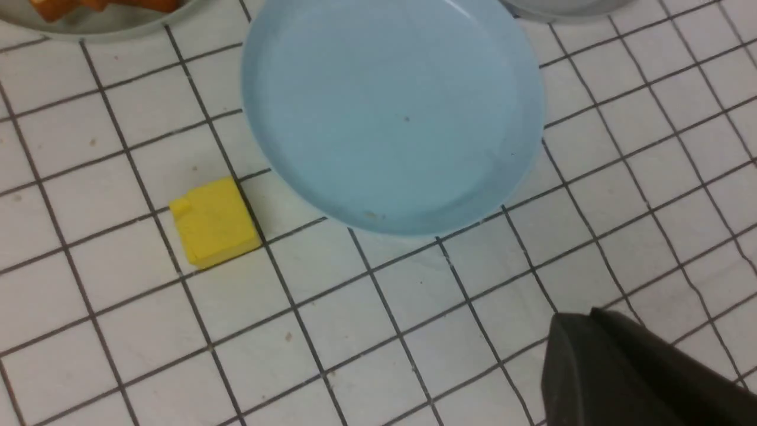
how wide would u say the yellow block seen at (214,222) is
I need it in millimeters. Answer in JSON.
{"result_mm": 36}

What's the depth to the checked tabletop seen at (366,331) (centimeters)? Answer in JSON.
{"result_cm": 31.2}

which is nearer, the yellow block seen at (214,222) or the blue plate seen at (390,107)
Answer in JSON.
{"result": "yellow block"}

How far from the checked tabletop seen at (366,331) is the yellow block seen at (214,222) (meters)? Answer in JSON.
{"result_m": 0.107}

